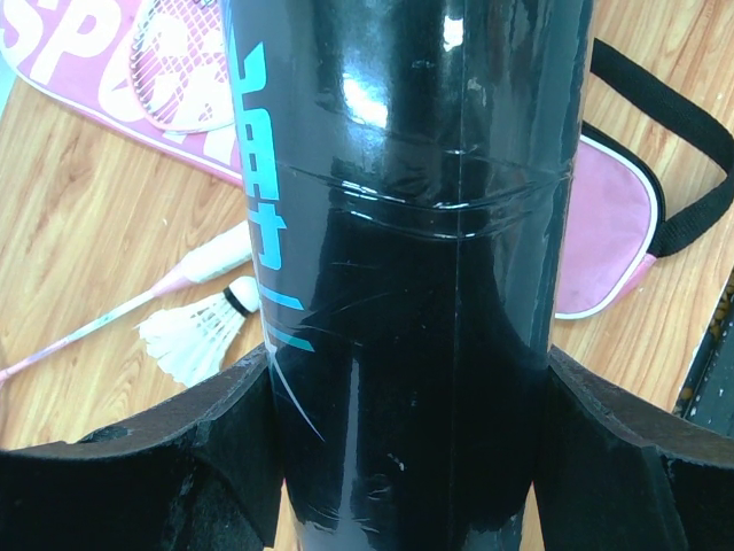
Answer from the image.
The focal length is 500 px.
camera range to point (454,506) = 0.100 meters.
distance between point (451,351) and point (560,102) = 0.047 meters.
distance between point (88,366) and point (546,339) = 0.465 meters.
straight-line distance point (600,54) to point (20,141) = 0.576 meters.
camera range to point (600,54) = 0.289 meters.
